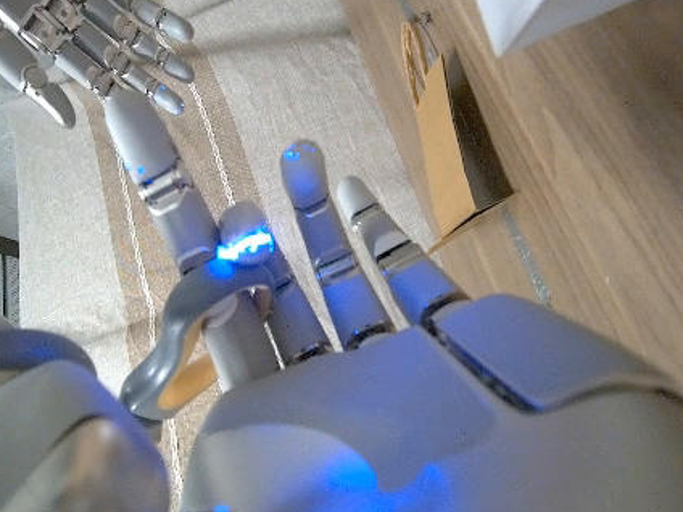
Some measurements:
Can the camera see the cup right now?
No
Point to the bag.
(x=453, y=134)
